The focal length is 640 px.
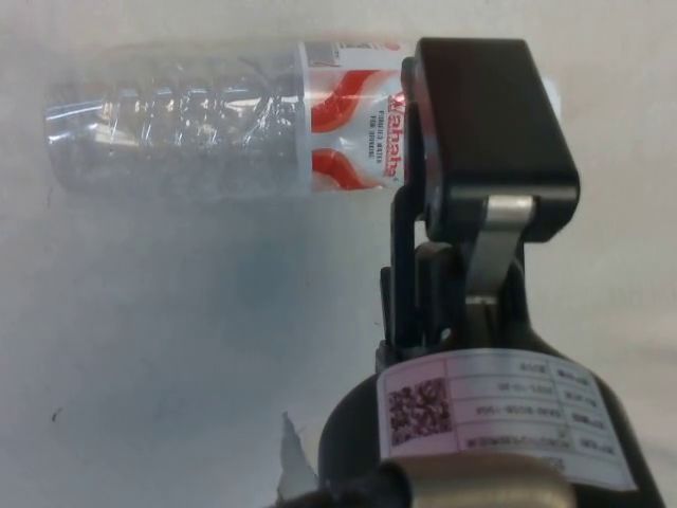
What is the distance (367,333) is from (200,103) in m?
0.212

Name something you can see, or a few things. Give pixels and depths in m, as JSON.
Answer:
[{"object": "labelled bottle", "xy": [212, 122], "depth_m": 0.265}]

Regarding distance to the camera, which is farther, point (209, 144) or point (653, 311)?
point (653, 311)

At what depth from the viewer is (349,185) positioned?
288 millimetres

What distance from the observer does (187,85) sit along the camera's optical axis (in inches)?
10.33

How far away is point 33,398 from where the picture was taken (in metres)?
0.426

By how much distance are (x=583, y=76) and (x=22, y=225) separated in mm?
305

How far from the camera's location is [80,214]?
1.139ft

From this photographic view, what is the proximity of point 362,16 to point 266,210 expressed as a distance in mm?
115

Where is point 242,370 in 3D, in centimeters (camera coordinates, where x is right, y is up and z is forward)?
(-6.6, -7.1, 43.3)

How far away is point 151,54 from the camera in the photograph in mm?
301

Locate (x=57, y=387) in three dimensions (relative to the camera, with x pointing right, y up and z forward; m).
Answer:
(-0.184, -0.080, 0.422)

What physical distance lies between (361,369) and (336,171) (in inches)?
7.87

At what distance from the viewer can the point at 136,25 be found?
11.53 inches

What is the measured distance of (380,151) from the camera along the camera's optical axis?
27.9 centimetres

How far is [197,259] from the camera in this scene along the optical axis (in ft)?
1.228

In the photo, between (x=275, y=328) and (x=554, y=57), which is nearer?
(x=554, y=57)

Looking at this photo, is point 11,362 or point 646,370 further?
point 646,370
